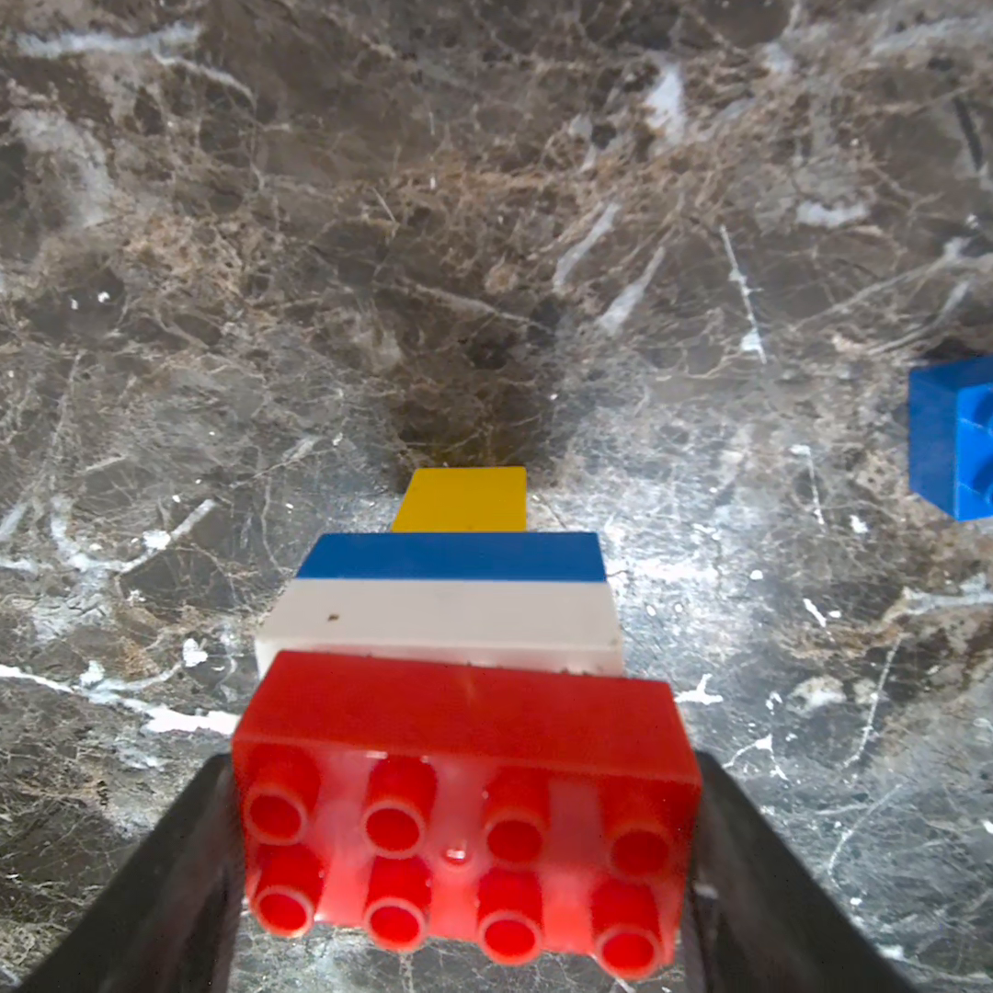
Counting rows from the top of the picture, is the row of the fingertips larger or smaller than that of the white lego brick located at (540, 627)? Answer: Larger.
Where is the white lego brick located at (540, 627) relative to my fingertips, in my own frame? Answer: Right by 0.014 m, up by 0.014 m, forward by 0.018 m.
